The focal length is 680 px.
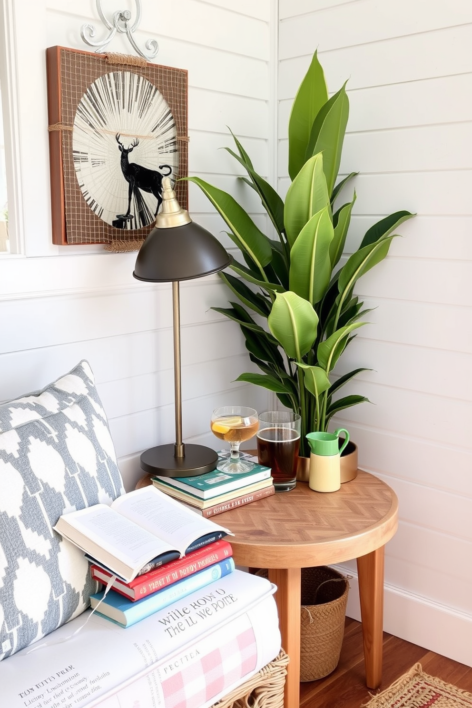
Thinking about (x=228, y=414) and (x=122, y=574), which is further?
(x=228, y=414)

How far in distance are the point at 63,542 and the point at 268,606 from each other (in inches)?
17.8

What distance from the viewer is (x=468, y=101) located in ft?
6.29

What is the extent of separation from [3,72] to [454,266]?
1.33m

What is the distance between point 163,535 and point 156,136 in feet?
3.81

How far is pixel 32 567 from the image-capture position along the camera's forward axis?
130cm

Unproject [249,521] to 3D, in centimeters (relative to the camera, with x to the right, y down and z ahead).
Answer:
(3, 43, 175)

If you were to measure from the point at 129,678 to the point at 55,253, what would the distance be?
1088mm

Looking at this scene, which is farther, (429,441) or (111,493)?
(429,441)

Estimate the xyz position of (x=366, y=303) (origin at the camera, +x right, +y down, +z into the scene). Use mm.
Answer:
(429, -167, 2256)

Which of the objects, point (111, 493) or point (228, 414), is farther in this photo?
point (228, 414)

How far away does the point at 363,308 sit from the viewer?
2.27 m

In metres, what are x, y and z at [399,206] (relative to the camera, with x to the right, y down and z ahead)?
(0.51, -0.46, 2.12)

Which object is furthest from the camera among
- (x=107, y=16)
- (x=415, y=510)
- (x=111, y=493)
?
(x=415, y=510)

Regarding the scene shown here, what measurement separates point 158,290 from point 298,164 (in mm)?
573

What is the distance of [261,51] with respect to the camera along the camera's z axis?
7.67ft

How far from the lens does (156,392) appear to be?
2.15m

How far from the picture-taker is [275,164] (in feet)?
7.99

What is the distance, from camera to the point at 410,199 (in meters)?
2.09

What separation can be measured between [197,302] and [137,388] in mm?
362

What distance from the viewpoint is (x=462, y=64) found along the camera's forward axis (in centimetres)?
192

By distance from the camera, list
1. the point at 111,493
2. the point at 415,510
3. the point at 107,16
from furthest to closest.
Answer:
the point at 415,510, the point at 107,16, the point at 111,493

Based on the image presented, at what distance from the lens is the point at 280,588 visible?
1.68 metres
